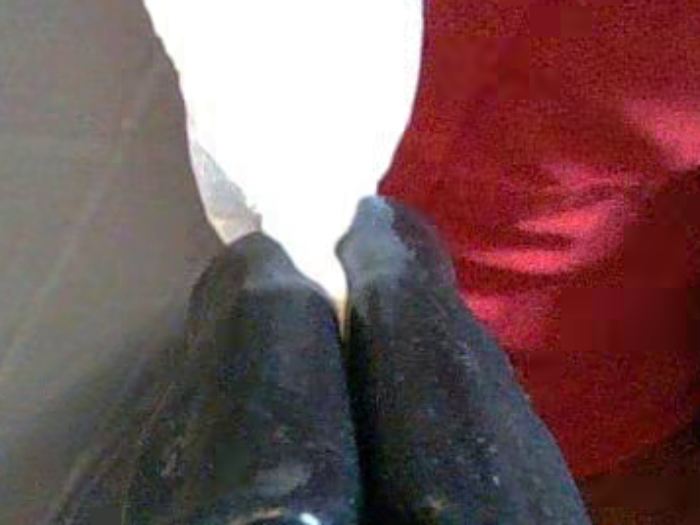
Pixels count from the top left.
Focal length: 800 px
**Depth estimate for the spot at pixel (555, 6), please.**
I'd say 0.20 m.

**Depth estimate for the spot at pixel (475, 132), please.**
I'd say 0.25 m.

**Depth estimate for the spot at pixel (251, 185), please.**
I'd say 0.09 m.

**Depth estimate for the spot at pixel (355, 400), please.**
I'd say 0.06 m.

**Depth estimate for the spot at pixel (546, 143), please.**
I'd say 0.25 m.

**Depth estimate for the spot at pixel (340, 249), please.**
I'd say 0.09 m.

